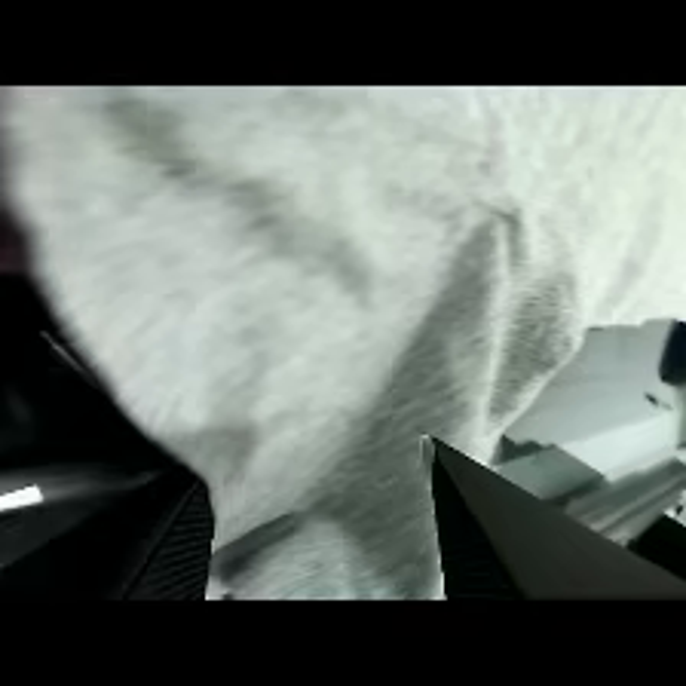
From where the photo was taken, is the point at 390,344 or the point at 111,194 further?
the point at 390,344

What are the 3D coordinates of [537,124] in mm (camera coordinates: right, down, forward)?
(60, -64, 204)

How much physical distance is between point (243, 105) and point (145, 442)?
0.073m

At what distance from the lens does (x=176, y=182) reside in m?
0.132

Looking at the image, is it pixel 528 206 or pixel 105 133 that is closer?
pixel 105 133

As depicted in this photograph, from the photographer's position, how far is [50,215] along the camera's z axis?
0.393 feet

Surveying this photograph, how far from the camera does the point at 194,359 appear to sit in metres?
0.156

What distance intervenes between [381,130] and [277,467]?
0.297 feet

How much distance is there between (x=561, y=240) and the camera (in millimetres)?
244

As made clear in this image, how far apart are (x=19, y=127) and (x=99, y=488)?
77mm

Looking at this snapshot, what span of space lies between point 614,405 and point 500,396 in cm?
16.1

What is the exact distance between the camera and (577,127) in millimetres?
219

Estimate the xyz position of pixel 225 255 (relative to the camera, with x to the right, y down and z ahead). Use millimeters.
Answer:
(-19, -20, 148)

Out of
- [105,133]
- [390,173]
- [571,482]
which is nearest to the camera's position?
[105,133]

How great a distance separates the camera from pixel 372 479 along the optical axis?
23.0 centimetres

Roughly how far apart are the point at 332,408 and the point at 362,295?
3.4 cm

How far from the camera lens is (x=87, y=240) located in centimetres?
12.6

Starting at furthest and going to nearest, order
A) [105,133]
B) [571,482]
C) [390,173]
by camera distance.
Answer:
1. [571,482]
2. [390,173]
3. [105,133]

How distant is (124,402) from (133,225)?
1.50 inches

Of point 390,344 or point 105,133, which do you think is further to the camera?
point 390,344

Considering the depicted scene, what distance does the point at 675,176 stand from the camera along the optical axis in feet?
0.942

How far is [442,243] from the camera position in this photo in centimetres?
19.9

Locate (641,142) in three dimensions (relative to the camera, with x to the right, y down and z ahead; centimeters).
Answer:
(11.1, -7.3, 25.3)
